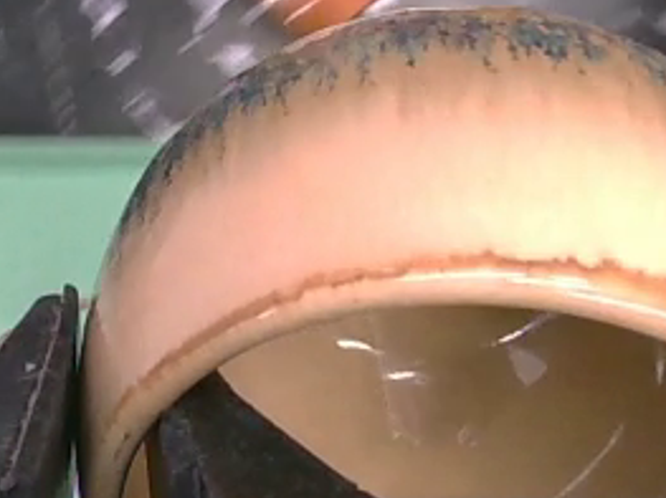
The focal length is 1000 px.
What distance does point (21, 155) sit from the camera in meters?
0.375

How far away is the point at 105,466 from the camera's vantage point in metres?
0.107

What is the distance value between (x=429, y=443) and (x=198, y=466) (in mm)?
91

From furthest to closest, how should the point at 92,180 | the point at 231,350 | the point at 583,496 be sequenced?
the point at 92,180, the point at 583,496, the point at 231,350

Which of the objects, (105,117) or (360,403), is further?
(105,117)

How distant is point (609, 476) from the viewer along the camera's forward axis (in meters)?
0.162

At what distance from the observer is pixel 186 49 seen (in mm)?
385

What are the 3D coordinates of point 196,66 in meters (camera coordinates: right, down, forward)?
(-0.053, -0.071, 0.386)

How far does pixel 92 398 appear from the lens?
11.1 cm

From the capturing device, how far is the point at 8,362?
108mm

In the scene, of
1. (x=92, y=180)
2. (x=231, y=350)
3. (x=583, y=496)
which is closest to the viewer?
(x=231, y=350)

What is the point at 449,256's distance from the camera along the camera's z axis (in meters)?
0.094

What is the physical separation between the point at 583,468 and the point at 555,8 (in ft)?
0.861

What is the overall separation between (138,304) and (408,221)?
0.032 m

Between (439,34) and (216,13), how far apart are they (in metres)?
0.275

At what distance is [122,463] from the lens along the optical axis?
0.353ft

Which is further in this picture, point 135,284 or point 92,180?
point 92,180

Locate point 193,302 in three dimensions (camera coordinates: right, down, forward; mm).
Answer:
(-14, 6, 103)

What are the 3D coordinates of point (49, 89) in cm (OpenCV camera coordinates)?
(-11.2, -6.4, 38.3)

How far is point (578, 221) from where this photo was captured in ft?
0.319

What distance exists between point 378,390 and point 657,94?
0.236ft

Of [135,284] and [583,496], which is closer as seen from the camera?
[135,284]
